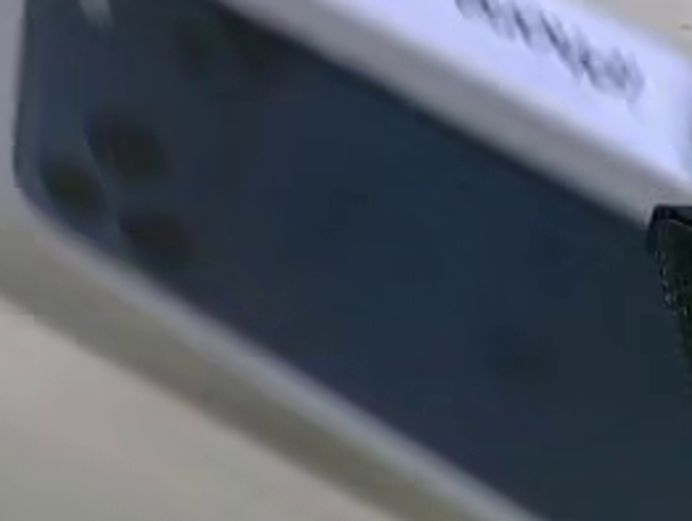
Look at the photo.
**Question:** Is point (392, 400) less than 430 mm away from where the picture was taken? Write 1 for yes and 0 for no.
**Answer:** 1

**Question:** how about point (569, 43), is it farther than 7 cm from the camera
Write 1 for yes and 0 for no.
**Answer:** 1

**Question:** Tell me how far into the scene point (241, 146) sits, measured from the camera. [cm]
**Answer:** Approx. 18.0 cm.

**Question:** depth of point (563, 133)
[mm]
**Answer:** Approx. 152 mm.

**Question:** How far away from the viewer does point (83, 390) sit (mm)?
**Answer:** Approx. 235 mm.

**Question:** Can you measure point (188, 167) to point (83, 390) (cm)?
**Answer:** Approx. 7.1 cm.

